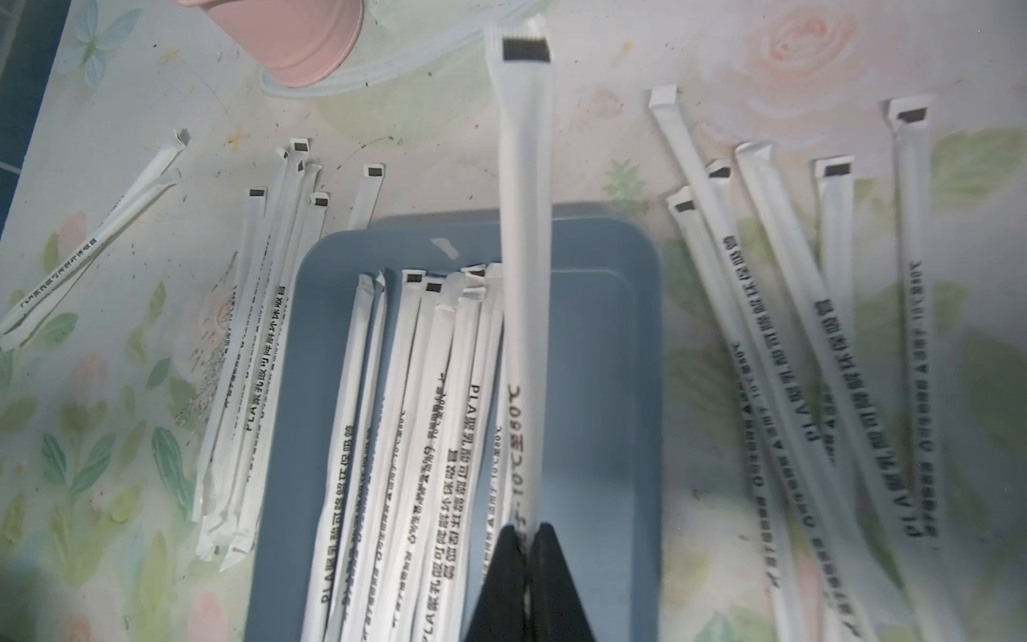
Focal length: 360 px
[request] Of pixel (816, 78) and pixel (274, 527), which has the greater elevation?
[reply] pixel (274, 527)
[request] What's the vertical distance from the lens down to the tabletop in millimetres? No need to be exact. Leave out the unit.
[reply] 194
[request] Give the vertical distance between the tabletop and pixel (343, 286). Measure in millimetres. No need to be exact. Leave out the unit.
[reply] 17
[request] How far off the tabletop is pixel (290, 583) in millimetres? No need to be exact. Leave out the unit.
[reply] 21
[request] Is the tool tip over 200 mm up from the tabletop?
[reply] no
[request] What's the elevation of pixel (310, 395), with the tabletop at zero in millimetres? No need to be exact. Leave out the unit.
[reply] 24
